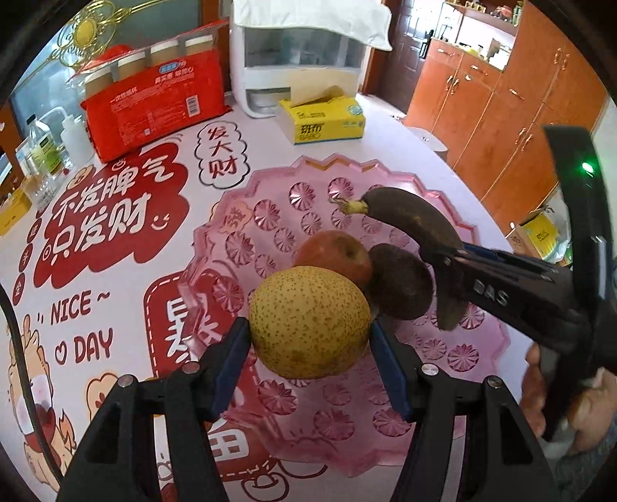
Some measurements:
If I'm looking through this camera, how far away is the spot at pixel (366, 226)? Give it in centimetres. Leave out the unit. 24.9
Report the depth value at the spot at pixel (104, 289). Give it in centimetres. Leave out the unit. 20.0
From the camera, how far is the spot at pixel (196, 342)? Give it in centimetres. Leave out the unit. 12.7
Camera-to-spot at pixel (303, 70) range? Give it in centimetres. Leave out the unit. 29.8
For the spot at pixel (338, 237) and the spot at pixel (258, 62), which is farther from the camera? spot at pixel (258, 62)
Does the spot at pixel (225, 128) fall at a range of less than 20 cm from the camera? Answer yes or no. no
